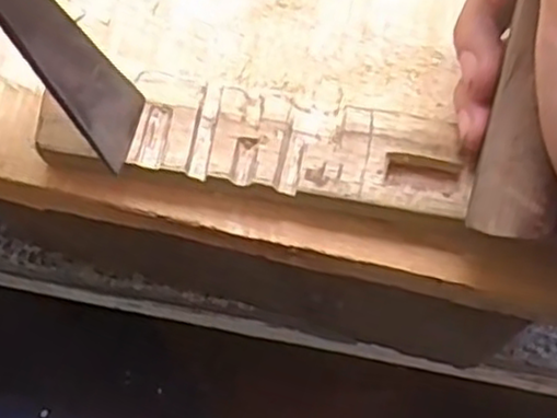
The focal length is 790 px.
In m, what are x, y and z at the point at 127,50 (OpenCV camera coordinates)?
(-0.053, -0.056, 0.281)

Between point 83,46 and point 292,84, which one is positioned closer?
point 83,46

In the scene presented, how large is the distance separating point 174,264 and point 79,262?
51mm

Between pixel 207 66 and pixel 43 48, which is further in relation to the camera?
pixel 207 66

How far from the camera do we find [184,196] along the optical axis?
263mm

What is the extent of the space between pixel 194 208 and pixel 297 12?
0.08m

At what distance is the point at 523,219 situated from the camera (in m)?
0.22

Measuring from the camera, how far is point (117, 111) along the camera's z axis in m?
0.24

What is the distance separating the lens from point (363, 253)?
10.25 inches

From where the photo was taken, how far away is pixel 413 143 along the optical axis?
253mm

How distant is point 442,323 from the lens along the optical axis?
339 mm

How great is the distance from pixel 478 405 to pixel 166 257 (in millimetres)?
584

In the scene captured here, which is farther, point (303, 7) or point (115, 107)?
point (303, 7)

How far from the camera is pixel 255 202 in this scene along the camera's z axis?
0.26m

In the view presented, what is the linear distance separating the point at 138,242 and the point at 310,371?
632 millimetres

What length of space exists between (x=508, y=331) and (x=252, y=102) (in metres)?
0.15

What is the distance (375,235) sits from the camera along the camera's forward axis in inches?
10.31

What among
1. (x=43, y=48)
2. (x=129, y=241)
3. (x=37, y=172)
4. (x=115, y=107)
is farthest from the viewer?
(x=129, y=241)

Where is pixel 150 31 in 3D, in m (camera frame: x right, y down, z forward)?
(-0.046, -0.064, 0.284)

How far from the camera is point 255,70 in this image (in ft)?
0.92

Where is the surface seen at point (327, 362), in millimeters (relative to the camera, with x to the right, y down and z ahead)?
(61, 190, 983)

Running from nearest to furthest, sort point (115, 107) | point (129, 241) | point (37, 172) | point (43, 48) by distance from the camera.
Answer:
point (43, 48), point (115, 107), point (37, 172), point (129, 241)

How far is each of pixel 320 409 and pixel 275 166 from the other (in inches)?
30.58
